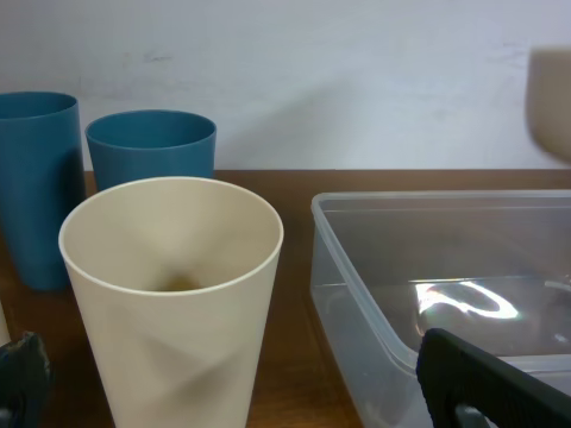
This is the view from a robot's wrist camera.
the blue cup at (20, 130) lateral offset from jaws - Left by 6.2 inches.
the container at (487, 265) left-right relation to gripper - Right.
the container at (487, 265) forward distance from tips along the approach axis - 10.2 inches.
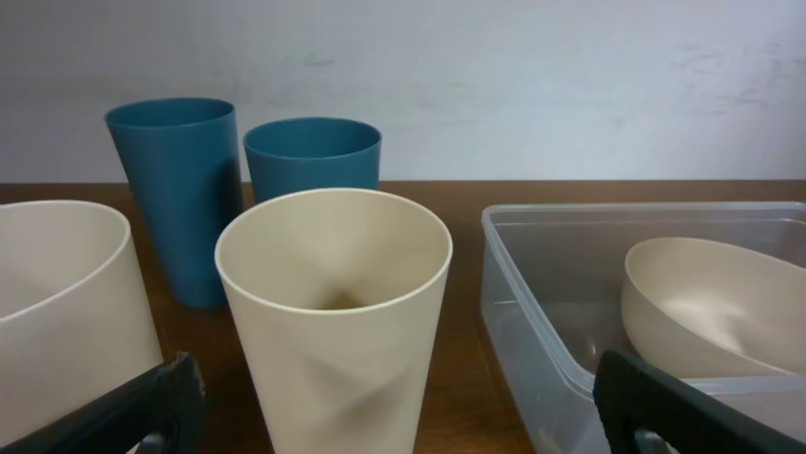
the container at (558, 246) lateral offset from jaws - Right by 5.3 inches.
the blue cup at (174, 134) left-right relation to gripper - Left.
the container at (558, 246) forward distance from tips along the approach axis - 9.7 inches.
